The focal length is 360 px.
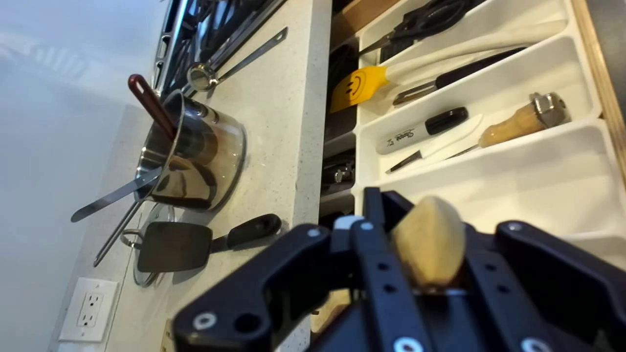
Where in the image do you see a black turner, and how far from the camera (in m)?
[176,247], 0.524 m

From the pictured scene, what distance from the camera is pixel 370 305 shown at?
3.31 inches

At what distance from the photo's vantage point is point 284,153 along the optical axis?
1.451 ft

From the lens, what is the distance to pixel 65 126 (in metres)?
0.837

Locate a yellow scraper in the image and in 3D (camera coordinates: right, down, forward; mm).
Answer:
(359, 88), at (65, -134, 536)

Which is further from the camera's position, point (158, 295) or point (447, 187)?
point (158, 295)

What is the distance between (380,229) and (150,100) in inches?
14.19

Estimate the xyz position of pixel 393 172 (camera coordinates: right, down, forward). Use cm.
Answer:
(11.0, -0.7, 50.8)

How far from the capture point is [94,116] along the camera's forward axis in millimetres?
884

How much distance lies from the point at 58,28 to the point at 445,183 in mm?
998

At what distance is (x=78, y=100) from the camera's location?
2.862 ft

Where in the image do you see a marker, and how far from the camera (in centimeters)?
(415, 132), 48.3 centimeters

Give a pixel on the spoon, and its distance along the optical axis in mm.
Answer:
[430,247], 113 mm

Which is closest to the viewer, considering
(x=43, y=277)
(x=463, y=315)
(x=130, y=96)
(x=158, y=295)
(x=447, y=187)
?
(x=463, y=315)

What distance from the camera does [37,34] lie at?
860 mm

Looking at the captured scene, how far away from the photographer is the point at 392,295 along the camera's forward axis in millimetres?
87

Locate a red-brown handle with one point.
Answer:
(152, 107)

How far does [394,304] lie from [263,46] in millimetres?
587

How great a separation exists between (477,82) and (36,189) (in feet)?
2.851

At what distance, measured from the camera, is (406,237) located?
124mm

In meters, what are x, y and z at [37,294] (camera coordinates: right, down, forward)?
(-0.554, 0.233, 0.715)

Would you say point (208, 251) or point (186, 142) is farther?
point (208, 251)
